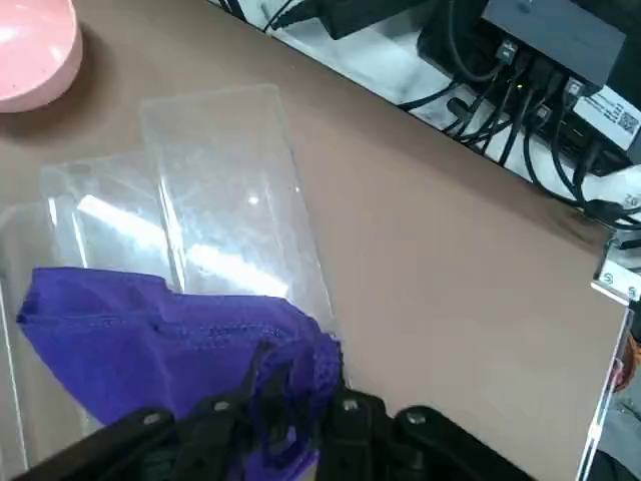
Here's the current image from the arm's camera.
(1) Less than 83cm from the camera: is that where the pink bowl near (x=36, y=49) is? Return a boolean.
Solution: True
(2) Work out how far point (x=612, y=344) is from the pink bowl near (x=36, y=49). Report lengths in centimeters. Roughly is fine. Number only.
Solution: 63
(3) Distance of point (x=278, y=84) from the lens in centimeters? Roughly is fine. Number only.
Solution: 39
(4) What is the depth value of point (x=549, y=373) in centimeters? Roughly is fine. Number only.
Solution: 39
